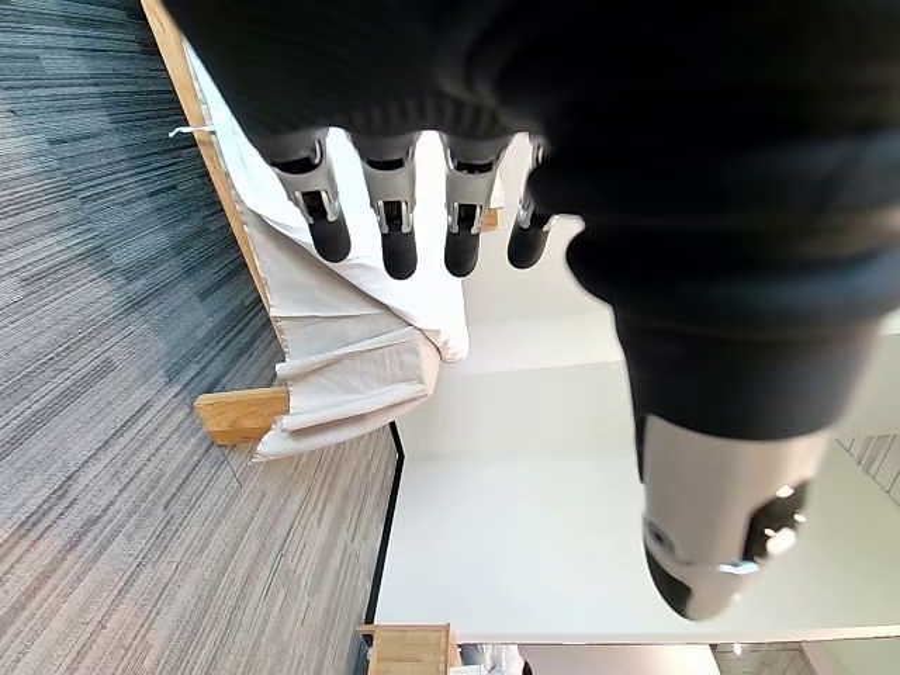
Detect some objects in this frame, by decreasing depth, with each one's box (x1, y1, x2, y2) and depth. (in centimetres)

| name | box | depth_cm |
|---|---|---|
| wooden bed frame | [141, 0, 499, 444] | 96.9 |
| white bed sheet | [187, 48, 468, 460] | 86.4 |

